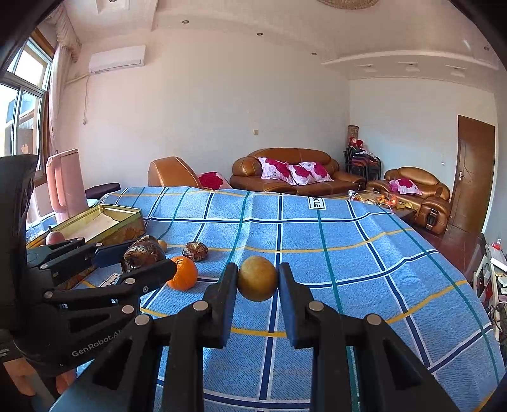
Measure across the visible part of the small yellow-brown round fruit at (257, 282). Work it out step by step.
Physical size ≈ 2.7 cm
Edge pixels: (256, 301), (260, 256)
Size in pixels = √((260 - 256)² + (301 - 256)²) = 45 px
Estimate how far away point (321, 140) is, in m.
3.49
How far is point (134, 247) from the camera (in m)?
0.14
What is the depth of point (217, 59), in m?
2.10
